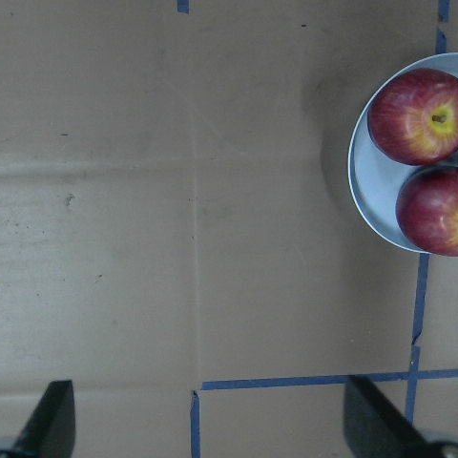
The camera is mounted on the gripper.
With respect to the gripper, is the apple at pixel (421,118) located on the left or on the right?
Hmm, right.
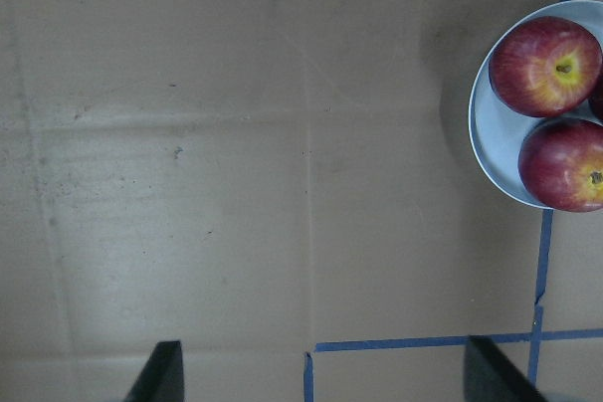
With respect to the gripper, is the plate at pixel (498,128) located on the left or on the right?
Hmm, right.
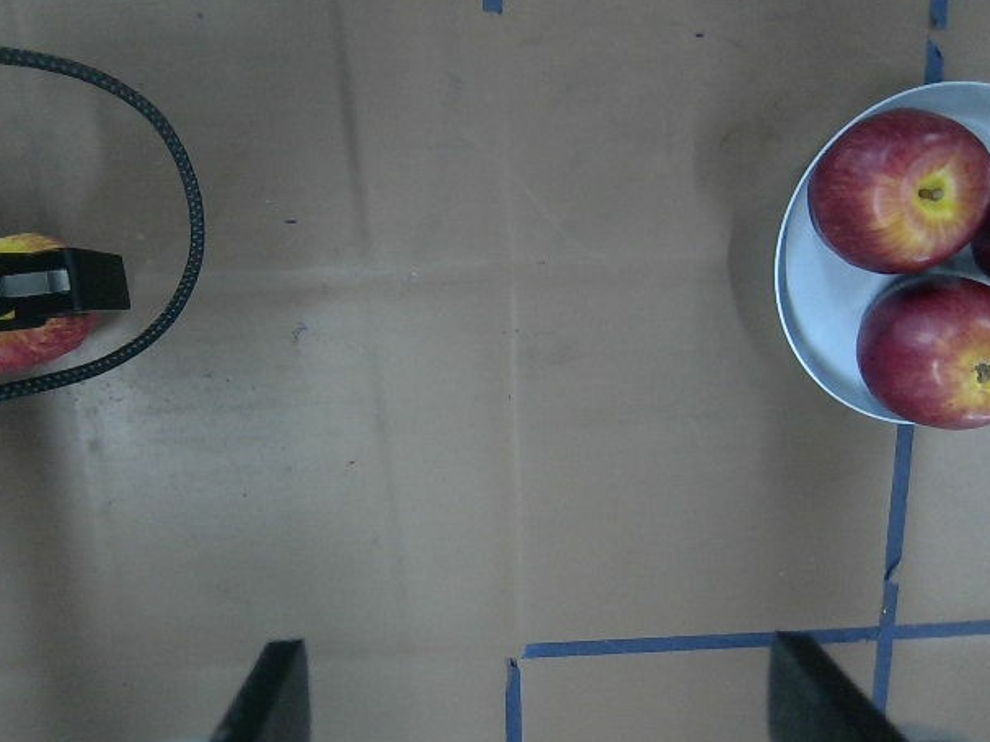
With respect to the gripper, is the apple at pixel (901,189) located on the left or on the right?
Hmm, right.
